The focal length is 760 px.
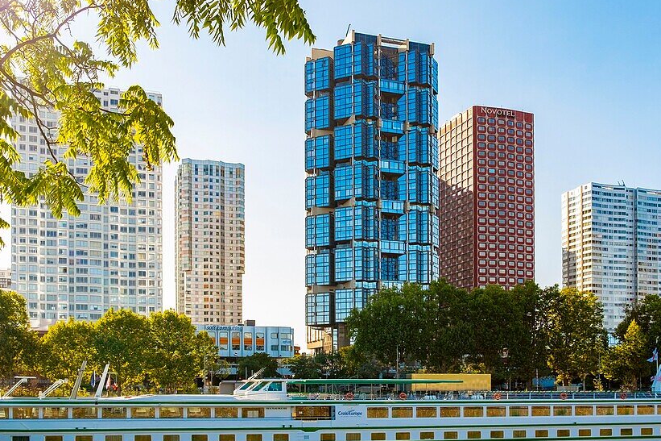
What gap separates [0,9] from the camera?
7.28 m

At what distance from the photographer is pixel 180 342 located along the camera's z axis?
77.2 m

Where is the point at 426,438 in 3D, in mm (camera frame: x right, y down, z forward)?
(5734, 13046, 45374)

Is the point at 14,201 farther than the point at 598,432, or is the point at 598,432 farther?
the point at 598,432

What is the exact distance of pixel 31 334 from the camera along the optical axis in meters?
78.5

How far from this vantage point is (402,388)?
71.0 metres

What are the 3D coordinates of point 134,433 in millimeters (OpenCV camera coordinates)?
(-10766, 11687, 42610)

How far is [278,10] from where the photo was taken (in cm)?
716

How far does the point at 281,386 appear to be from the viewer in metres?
48.0

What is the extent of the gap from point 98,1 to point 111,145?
4.98 feet

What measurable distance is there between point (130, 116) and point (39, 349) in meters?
75.3

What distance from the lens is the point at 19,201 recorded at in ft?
25.6

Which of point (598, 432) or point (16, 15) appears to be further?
point (598, 432)

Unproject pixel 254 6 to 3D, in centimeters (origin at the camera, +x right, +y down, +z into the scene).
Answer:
(-72, -204, 735)

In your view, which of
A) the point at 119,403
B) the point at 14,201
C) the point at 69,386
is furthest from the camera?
the point at 69,386

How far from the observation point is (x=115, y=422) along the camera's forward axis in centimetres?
4261

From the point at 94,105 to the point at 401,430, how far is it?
40046 mm

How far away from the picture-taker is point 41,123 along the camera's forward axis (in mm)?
8036

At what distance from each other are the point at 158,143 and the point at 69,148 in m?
0.92

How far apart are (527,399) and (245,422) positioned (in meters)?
18.3

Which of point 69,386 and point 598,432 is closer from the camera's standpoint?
point 598,432

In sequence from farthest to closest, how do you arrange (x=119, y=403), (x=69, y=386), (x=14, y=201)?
(x=69, y=386) → (x=119, y=403) → (x=14, y=201)

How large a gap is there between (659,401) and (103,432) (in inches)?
1354
